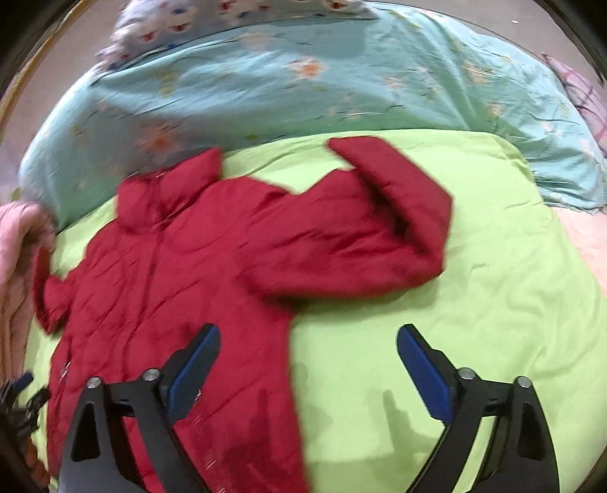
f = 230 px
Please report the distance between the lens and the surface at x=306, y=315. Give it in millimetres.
That's 234 millimetres.
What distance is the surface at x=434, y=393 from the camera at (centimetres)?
6.9 centimetres from the camera.
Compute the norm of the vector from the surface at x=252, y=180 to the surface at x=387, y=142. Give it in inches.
Roughly 8.3 inches.
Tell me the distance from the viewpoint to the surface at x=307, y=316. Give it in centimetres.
Around 23.3 centimetres.
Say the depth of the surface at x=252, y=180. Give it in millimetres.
350 millimetres or so.
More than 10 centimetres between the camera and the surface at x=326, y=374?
yes
